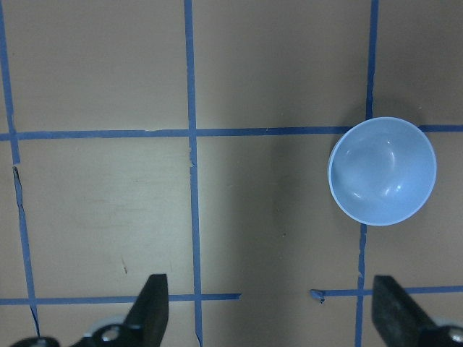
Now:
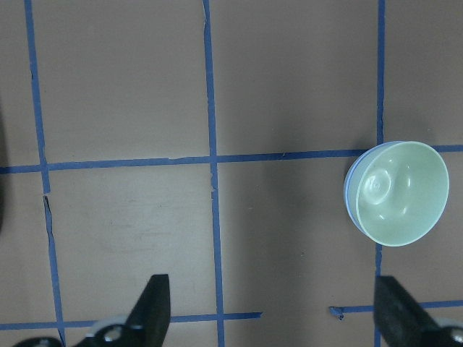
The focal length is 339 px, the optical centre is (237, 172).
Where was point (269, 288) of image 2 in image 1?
[249, 269]
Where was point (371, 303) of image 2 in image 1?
[354, 287]
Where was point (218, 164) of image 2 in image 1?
[198, 138]
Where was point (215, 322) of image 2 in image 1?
[192, 302]
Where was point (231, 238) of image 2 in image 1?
[210, 216]
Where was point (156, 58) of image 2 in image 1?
[133, 21]
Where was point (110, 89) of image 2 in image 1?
[83, 54]
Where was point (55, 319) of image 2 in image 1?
[27, 296]
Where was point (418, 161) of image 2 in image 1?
[407, 139]
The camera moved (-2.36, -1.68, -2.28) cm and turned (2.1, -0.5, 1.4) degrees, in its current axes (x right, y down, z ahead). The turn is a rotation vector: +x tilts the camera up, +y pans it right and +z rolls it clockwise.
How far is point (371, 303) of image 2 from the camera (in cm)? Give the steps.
In image 1: (354, 287)
Lens distortion: small
Corrected for the turn = (354, 287) rotated by (-2.1, 0.5, -1.4) degrees = (362, 298)
Parallax in x = 362 - 371 = -9 px, too small to triangulate
Depth ~ 52.2 cm
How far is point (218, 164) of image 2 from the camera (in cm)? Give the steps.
In image 1: (198, 138)
Lens distortion: small
Corrected for the turn = (198, 138) rotated by (-2.1, 0.5, -1.4) degrees = (200, 151)
Parallax in x = 200 - 218 = -18 px
Pixels from centre = 200 - 237 = -37 px
Depth = (focal length * move right - pixels from centre * move ahead) / parallax = (339 * (-2.36) - (-37) * (-2.28)) / (-18) = (-800.04 - 84.36) / (-18) = -884.4 / (-18) = 49.1 cm
